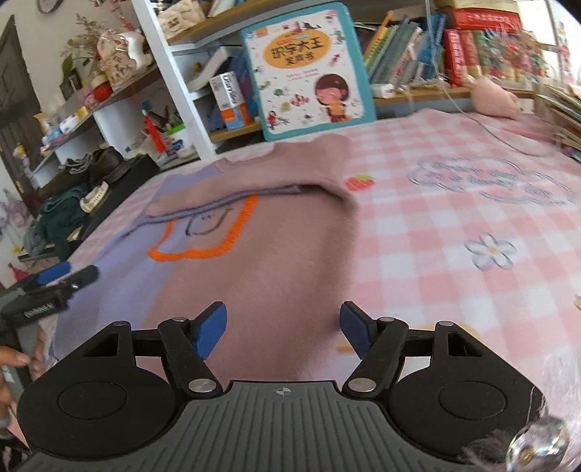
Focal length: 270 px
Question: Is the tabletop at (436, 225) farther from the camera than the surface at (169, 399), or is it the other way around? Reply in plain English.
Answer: In this photo, of the tabletop at (436, 225) and the surface at (169, 399), the more distant one is the tabletop at (436, 225).

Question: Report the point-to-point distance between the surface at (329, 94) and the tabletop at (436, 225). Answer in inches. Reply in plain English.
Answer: The straight-line distance between the surface at (329, 94) and the tabletop at (436, 225) is 15.7 inches.

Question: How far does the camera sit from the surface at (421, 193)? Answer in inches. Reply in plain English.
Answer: The estimated depth of the surface at (421, 193) from the camera is 9.9 inches.

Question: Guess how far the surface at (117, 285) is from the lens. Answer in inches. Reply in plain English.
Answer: The estimated depth of the surface at (117, 285) from the camera is 10.8 inches.

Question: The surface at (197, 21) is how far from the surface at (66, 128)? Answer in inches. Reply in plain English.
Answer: The distance from the surface at (66, 128) to the surface at (197, 21) is 29.0 inches.

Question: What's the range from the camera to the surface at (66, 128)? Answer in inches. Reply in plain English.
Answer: The surface at (66, 128) appears at a camera distance of 29.6 inches.

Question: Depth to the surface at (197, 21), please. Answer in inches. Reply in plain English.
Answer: The surface at (197, 21) has a depth from the camera of 17.3 inches.

